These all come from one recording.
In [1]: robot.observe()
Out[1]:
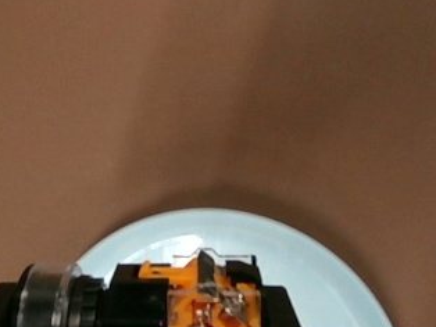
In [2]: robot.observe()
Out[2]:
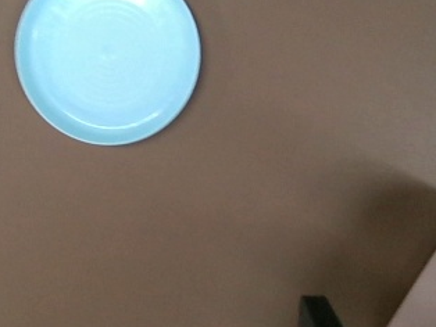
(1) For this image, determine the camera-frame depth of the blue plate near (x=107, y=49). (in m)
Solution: 0.536
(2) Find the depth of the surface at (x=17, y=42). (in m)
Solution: 0.519
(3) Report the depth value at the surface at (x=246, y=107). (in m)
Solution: 0.560
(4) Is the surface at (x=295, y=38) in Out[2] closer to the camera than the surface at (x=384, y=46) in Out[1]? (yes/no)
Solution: No.
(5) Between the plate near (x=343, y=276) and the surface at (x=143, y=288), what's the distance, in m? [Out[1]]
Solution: 0.154
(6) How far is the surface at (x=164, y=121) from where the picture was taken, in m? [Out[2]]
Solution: 0.545
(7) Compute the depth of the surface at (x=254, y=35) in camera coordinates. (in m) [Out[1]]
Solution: 0.280
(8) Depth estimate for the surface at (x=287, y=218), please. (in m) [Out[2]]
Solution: 0.587
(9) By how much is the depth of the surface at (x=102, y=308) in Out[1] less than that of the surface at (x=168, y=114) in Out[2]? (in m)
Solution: 0.405
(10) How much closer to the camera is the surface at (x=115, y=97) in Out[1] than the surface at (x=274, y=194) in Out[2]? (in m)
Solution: 0.295
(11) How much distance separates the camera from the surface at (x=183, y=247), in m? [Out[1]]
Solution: 0.282
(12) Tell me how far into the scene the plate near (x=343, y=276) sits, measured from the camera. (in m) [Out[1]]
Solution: 0.270
